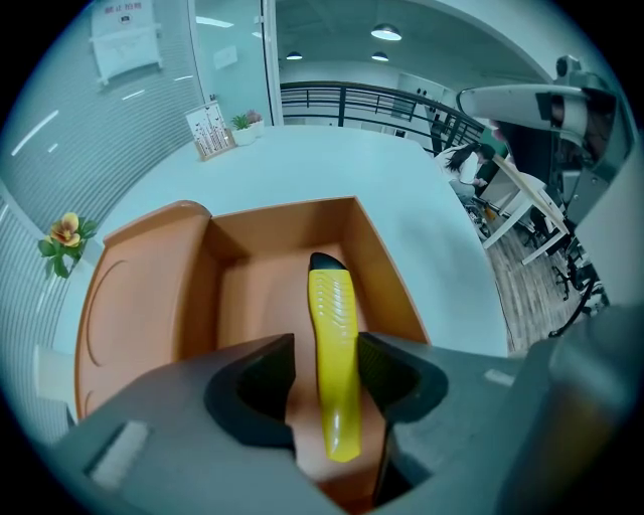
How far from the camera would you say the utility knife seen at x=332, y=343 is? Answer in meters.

0.091 meters

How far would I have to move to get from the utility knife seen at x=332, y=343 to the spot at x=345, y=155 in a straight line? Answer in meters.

0.323 meters

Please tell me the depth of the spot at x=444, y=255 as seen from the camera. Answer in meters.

0.145 meters

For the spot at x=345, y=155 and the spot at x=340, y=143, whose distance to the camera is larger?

the spot at x=340, y=143

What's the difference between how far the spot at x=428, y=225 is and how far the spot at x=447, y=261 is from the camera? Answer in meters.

0.028 meters

